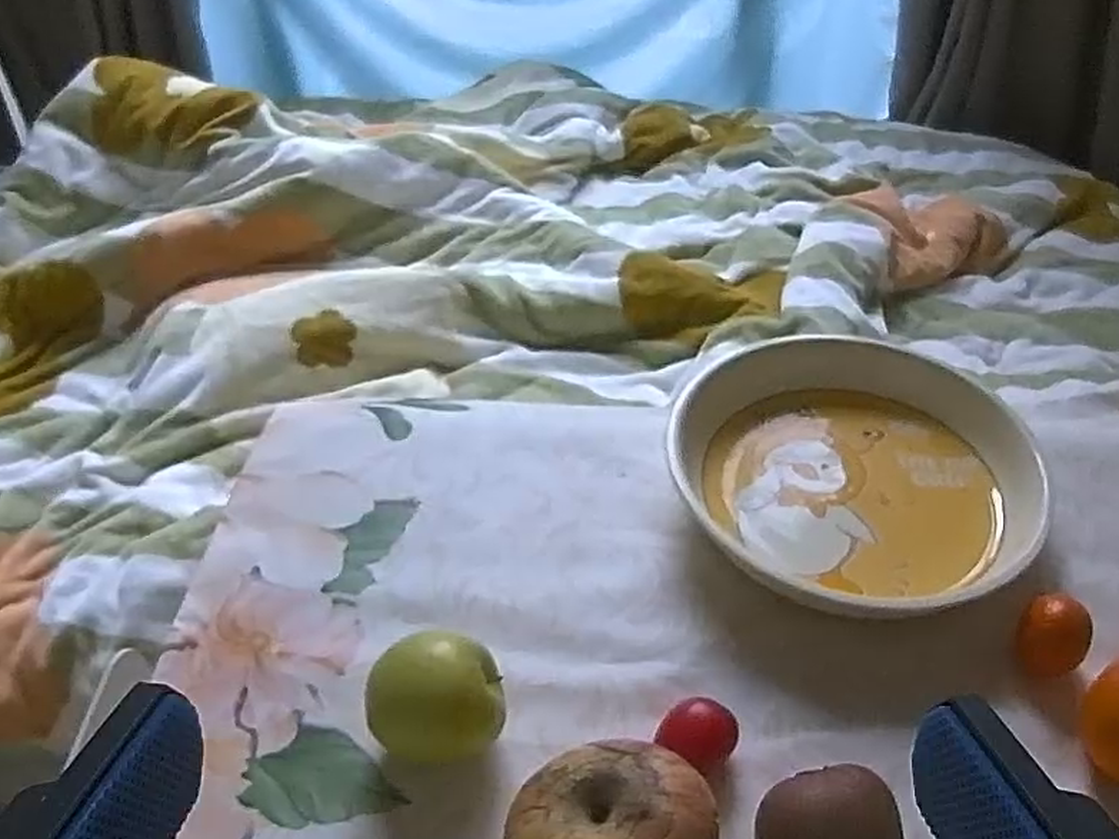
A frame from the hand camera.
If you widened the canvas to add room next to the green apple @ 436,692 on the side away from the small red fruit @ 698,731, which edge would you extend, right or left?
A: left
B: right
A
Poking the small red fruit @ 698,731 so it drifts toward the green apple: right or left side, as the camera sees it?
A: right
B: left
A
